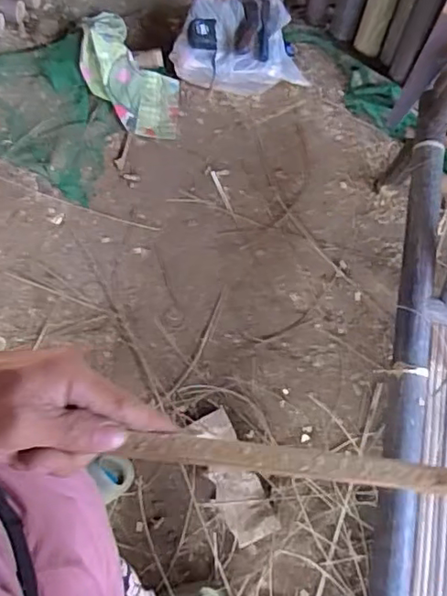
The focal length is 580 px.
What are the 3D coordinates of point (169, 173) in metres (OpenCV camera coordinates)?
(-0.145, -0.339, 1.567)

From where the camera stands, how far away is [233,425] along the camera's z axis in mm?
1419

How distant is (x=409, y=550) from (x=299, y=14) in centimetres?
149.5

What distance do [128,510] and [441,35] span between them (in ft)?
4.665

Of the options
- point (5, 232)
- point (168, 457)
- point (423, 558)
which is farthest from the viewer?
point (5, 232)

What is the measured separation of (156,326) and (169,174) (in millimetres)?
424

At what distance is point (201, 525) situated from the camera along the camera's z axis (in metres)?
1.327

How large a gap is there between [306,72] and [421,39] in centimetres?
34.2

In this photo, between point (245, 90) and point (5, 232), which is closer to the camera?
point (5, 232)

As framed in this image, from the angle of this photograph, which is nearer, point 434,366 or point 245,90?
point 434,366

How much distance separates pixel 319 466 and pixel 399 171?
1327 mm

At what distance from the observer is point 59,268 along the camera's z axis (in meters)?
1.475

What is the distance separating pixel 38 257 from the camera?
1476 millimetres

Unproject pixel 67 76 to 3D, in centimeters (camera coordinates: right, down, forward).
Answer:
(-42.5, -60.5, 156.5)

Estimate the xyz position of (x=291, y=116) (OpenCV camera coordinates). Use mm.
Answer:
(197, -523, 1647)

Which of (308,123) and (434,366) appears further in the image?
(308,123)

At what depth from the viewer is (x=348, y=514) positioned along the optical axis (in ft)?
4.519

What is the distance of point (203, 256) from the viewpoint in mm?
1509

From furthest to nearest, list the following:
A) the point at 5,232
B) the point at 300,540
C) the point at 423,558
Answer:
1. the point at 5,232
2. the point at 300,540
3. the point at 423,558

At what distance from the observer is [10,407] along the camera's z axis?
33.0 cm

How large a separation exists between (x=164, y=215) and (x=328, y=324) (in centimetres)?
51.4

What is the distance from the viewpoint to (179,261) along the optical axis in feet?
4.929

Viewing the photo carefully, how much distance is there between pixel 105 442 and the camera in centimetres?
35.5
